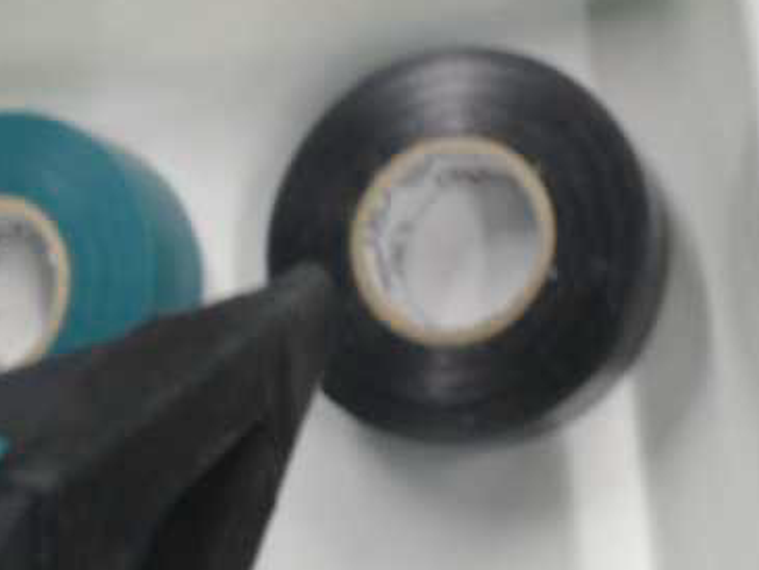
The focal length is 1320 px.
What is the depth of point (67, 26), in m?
0.255
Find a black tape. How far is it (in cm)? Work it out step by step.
Location: (527, 377)
Opposite edges: (346, 302), (639, 167)
Apparent size = √((639 - 346)² + (302 - 167)²) = 323 px
True size ≈ 5.4 cm
Depth = focal length · true size / apparent size = 1320 · 5.4 / 323 = 22.1 cm
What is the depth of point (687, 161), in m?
0.235
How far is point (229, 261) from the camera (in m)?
0.259
